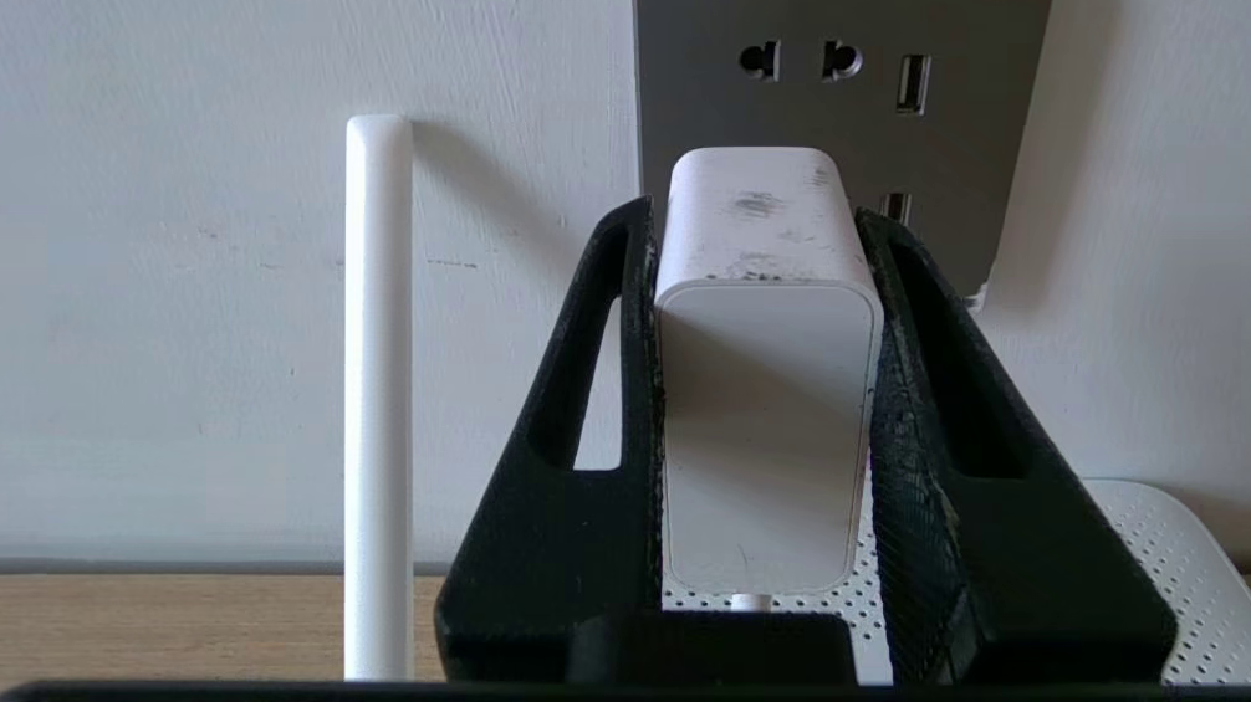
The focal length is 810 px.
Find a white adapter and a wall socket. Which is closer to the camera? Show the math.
White adapter: pixel (769, 308), depth ~ 10.2 cm
Wall socket: pixel (852, 51), depth ~ 16.8 cm
Compare the depths: 10.2 < 16.8
Answer: white adapter
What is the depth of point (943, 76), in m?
0.168
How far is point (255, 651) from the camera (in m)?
0.224
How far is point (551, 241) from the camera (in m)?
0.195
